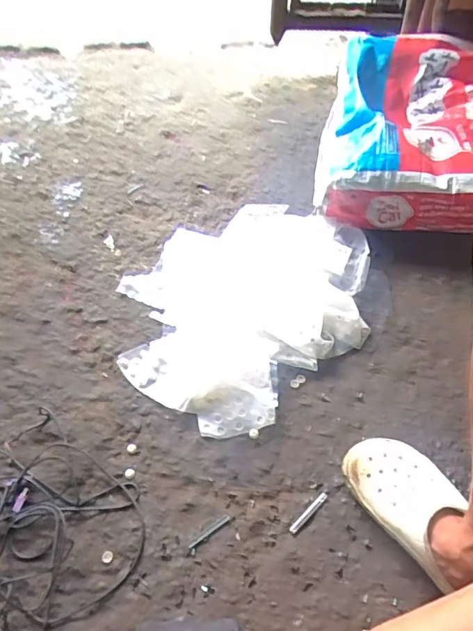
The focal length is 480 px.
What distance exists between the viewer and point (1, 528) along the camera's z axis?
0.658 metres

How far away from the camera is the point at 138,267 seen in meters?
0.928

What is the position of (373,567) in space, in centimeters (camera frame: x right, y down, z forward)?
(17.4, 32.0, 61.5)

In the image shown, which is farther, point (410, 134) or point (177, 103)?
point (177, 103)

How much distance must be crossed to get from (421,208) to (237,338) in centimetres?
40.2

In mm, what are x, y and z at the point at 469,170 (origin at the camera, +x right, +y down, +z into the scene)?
(397, -245, 823)

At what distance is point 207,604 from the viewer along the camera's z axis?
0.605 m

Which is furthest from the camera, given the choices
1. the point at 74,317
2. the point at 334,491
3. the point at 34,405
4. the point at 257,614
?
the point at 74,317

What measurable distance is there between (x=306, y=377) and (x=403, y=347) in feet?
0.554

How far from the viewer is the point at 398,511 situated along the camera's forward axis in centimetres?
60.3

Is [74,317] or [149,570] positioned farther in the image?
[74,317]

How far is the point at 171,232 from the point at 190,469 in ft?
1.560

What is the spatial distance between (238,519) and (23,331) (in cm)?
48.6

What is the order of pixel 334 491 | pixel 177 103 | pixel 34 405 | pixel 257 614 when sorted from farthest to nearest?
1. pixel 177 103
2. pixel 34 405
3. pixel 334 491
4. pixel 257 614

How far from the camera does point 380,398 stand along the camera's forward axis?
2.425ft

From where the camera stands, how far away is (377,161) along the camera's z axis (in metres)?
0.827

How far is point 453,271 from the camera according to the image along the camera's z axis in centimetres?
87.5

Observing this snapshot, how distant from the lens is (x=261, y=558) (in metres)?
0.631

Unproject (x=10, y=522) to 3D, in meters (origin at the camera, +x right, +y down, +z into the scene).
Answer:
(-0.307, 0.280, 0.658)

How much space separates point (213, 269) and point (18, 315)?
1.176 feet

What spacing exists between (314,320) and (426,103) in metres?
0.485

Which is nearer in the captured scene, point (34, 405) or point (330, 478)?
point (330, 478)

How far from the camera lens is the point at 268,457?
706mm
